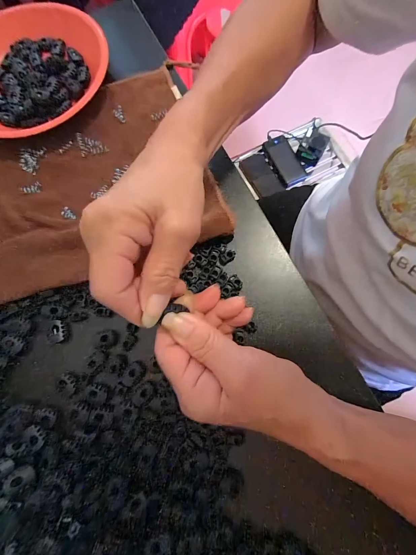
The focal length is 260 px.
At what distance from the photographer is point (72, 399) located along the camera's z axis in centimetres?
23.4

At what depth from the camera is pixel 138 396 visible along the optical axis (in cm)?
23.6

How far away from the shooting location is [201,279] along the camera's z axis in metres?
0.258

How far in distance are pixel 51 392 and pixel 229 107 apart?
286 millimetres

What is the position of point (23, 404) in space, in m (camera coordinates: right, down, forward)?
(-0.164, 0.113, 0.232)

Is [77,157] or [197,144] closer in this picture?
[197,144]

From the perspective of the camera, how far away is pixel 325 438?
0.526 feet

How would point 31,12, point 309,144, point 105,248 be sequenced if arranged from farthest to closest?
point 309,144, point 31,12, point 105,248

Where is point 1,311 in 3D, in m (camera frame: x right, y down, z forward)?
(-0.199, 0.033, 0.251)

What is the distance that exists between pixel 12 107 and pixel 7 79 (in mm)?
43

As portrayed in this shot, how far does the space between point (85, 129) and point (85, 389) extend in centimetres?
28.2

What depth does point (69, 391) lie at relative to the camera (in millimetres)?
236

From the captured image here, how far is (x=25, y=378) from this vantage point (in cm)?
23.9

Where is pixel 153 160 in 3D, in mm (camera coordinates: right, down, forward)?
(-33, -72, 160)

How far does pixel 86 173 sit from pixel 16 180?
79 millimetres

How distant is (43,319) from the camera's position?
253mm

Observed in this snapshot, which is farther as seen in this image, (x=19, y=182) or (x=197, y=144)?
(x=19, y=182)

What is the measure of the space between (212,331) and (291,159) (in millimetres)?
757

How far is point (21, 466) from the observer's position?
0.689ft

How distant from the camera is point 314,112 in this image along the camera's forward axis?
79.3cm

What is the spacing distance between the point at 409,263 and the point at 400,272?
0.012 m

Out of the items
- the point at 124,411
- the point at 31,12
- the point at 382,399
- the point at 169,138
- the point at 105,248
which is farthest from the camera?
the point at 382,399

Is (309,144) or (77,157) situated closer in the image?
(77,157)
